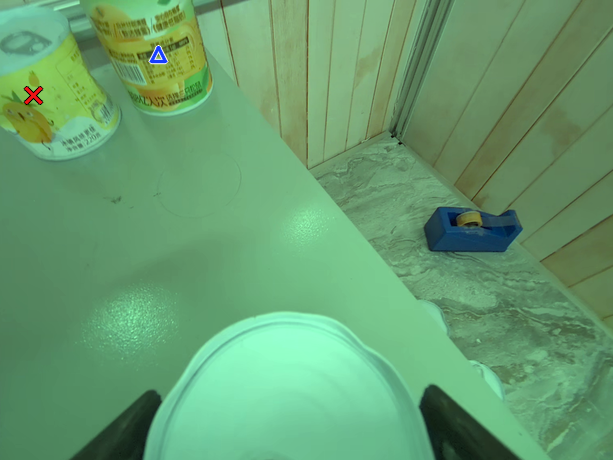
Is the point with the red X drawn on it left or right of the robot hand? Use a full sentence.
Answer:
Aligning the TCP with the point with the red X drawn on it requires a shift to the left.
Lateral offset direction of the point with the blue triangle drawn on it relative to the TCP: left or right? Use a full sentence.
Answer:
The point with the blue triangle drawn on it is positioned to the gripper's left.
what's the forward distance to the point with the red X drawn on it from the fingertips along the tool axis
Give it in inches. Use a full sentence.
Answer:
The gripper's remaining advance to be level with the point with the red X drawn on it is 5.3 in.
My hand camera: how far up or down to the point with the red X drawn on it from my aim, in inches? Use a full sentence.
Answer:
Seen from the wrist camera, the point with the red X drawn on it sits off the gripper axis vertically, at 3.6 in up.
